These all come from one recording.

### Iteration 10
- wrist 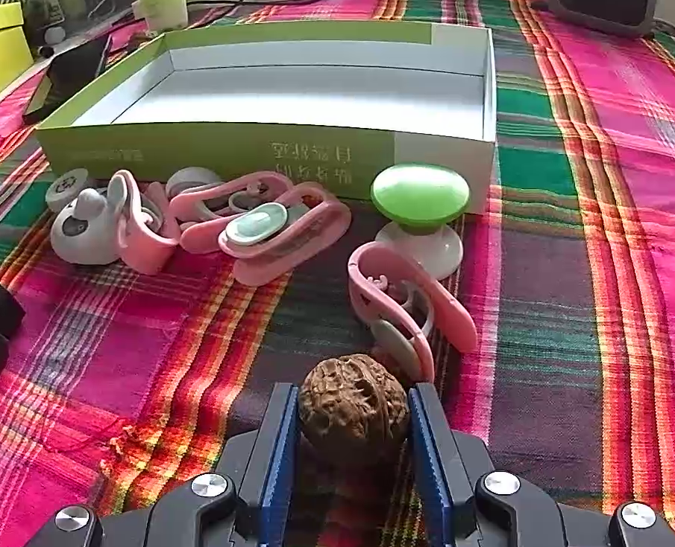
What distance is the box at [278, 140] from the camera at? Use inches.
Roughly 7.1in.

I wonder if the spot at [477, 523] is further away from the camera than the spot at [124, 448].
No.

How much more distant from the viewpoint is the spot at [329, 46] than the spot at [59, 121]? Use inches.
Roughly 2.1in.


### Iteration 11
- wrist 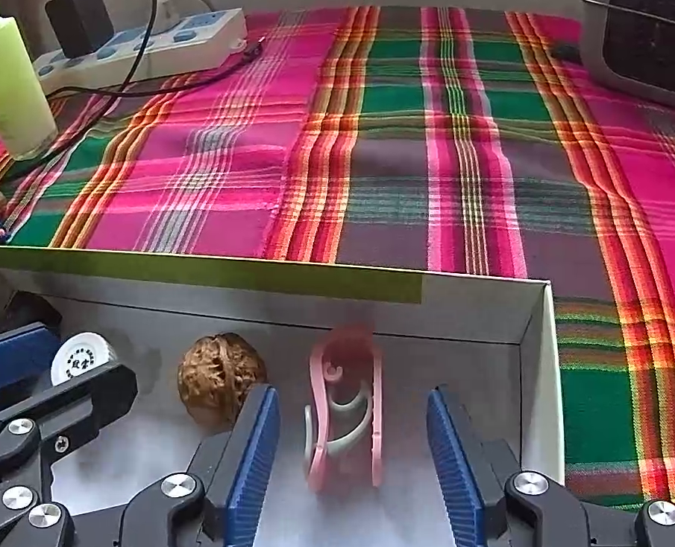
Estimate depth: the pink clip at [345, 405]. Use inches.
Roughly 5.0in.

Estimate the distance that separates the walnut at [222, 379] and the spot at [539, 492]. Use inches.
Roughly 3.6in.

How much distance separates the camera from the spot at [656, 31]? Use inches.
Roughly 8.1in.

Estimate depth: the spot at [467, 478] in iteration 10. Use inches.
Roughly 3.1in.

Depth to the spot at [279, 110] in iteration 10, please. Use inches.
Roughly 10.1in.


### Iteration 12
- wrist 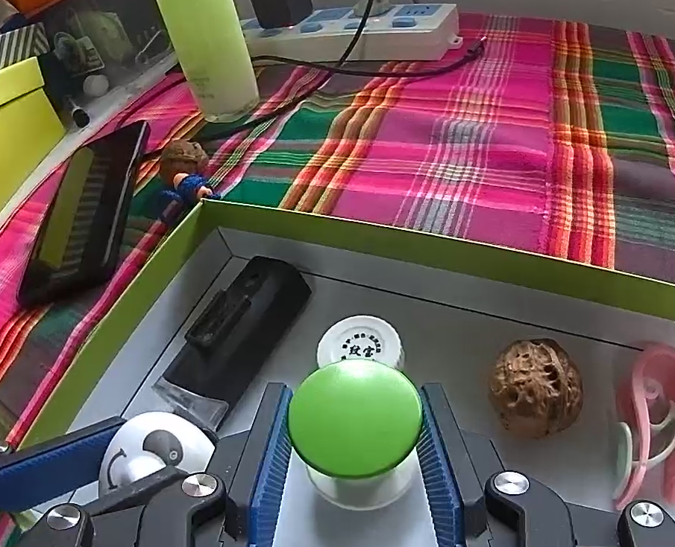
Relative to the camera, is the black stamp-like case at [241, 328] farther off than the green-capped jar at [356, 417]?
Yes.


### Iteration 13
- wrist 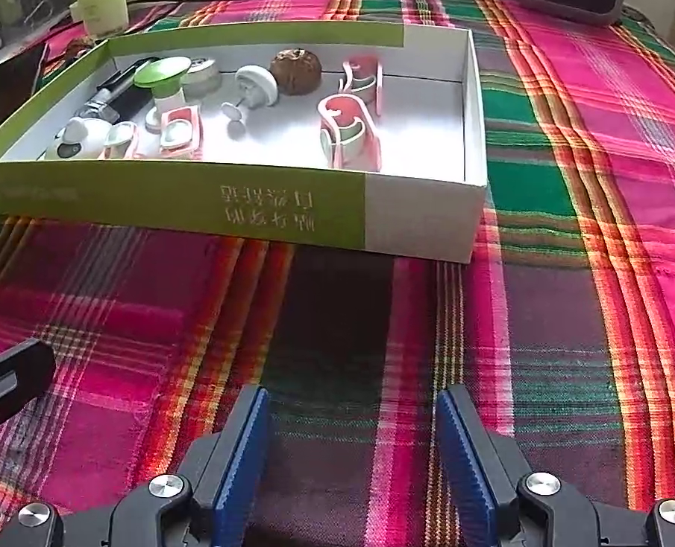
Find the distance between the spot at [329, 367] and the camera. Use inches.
Roughly 5.4in.

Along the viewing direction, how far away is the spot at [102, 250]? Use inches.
Roughly 6.9in.

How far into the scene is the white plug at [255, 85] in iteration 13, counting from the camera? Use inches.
Roughly 8.7in.

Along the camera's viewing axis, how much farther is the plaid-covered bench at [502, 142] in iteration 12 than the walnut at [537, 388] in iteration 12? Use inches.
Roughly 4.4in.

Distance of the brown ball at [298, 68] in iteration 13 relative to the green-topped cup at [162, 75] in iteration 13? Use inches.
Roughly 2.8in.

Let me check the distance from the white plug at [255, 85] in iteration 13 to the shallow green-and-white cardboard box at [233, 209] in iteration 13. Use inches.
Roughly 3.7in.

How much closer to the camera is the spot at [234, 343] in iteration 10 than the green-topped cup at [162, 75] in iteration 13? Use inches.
2.4in.

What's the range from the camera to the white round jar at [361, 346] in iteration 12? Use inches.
Roughly 5.6in.

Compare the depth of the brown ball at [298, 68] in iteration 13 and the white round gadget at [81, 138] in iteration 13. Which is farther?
The brown ball.

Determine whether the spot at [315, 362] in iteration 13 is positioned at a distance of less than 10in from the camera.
Yes.

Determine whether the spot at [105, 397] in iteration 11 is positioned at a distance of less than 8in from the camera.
Yes.

